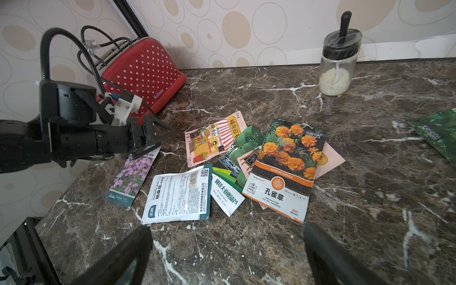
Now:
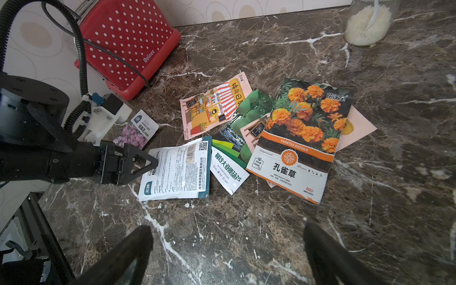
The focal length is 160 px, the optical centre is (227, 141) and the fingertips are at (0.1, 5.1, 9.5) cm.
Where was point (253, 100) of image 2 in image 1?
[248, 135]
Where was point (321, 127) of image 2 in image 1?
[302, 158]
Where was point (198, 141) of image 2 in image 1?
[200, 168]
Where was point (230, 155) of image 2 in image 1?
[228, 181]
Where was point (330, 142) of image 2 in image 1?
[309, 171]
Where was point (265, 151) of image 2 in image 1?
[258, 177]
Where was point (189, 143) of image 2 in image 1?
[191, 170]
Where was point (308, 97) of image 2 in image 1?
[292, 134]
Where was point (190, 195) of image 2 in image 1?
[192, 217]
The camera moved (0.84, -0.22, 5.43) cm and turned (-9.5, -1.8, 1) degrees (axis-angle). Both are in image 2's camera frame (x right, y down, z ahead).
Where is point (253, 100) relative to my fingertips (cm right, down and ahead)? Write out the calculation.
Same point in image 1: (248, 135)
Lens distortion: small
With the camera's turn undone = (248, 135) rotated by (9.5, 1.8, -1) degrees = (253, 108)
Disparity in y = 108 - 100 = 8 px, too small to triangulate
Depth ≈ 32.2 cm
Right of the camera ≈ 5.4 cm
Down from the camera ≈ -7.7 cm
From the fingertips = (right, down, depth) - fingertips = (5.4, -7.7, 32.2) - (0.1, 5.1, 9.5) = (5.3, -12.8, 22.7) cm
If I closed now, would that point be between the fingertips? no
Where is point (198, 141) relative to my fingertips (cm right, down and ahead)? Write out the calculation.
Same point in image 1: (200, 168)
Lens distortion: small
With the camera's turn undone = (200, 168) rotated by (9.5, 1.8, -1) degrees = (206, 142)
Disparity in x = 206 - 198 = 8 px, too small to triangulate
Depth ≈ 33.0 cm
Right of the camera ≈ -5.8 cm
Down from the camera ≈ 0.0 cm
From the fingertips = (right, down, depth) - fingertips = (-5.8, 0.0, 33.0) - (0.1, 5.1, 9.5) = (-5.9, -5.1, 23.5) cm
If I closed now, would that point be between the fingertips? no
